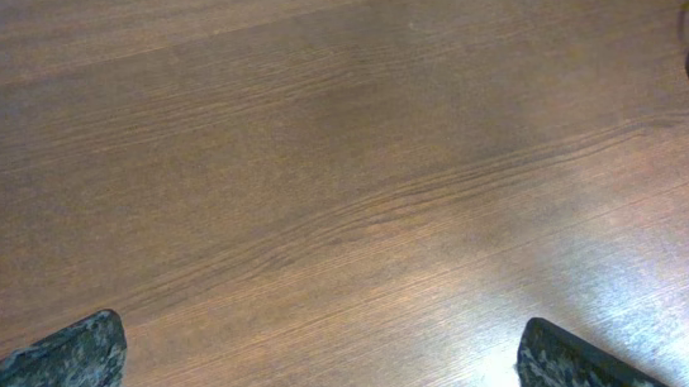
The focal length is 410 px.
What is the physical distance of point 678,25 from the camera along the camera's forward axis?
0.584 metres

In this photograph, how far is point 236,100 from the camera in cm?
45.3

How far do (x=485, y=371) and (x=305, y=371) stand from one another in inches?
7.29

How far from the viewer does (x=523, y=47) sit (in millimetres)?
533

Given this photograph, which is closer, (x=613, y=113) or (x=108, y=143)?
(x=108, y=143)

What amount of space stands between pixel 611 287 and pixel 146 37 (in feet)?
1.959

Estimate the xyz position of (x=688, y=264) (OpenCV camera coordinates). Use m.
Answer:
(0.405, 0.085, 0.495)

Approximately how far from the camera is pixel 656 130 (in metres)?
0.534

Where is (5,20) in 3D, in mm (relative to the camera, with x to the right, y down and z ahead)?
(-371, -189, 432)

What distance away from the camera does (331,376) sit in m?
0.401

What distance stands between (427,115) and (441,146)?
0.131 ft

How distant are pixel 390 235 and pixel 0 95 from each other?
0.435m

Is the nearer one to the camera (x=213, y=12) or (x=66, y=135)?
(x=66, y=135)

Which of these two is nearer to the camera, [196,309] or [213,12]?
[196,309]

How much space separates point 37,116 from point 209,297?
10.32 inches

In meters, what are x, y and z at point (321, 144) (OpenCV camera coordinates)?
(-0.026, -0.054, 0.456)

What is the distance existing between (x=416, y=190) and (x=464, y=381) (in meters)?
0.203

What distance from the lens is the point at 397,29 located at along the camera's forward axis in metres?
0.509

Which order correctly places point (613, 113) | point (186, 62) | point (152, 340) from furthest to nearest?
point (613, 113), point (186, 62), point (152, 340)

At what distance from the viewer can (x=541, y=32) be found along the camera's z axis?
54.3cm

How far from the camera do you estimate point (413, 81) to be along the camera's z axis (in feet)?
1.623

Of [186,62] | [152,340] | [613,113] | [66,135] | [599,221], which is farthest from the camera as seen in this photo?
[613,113]

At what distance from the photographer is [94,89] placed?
0.430 metres
